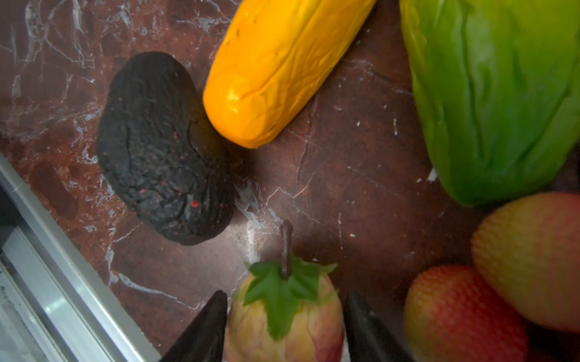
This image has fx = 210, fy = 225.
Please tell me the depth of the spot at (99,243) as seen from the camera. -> It's 14.1 cm away.
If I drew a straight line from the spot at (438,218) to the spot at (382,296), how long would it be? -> Around 4.6 cm.
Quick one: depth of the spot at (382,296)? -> Close to 11.1 cm.
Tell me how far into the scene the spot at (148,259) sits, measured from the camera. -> 13.4 cm, roughly.
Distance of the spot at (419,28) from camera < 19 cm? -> yes
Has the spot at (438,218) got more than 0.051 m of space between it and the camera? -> yes
